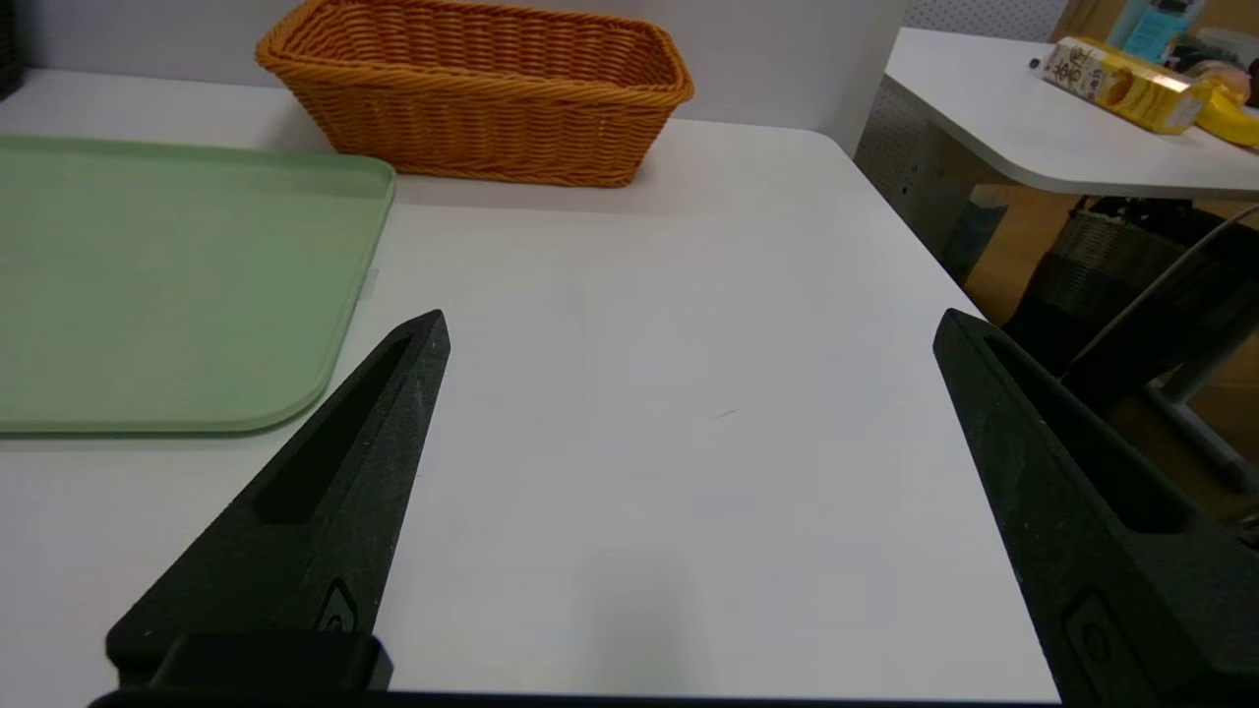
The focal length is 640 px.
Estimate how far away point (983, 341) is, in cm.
10.4
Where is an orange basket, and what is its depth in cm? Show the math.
Position in the image: (472, 98)
Edges: (273, 74), (677, 108)
Size in the image = √((677 − 273)² + (108 − 74)²) = 405 px
Real size ≈ 26.0 cm
Depth = focal length × real size ÷ size in the image = 640 × 26.0 ÷ 405 = 41.1 cm
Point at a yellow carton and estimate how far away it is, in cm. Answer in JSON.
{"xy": [1116, 83], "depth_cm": 87.7}
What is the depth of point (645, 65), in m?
0.553
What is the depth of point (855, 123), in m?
0.671
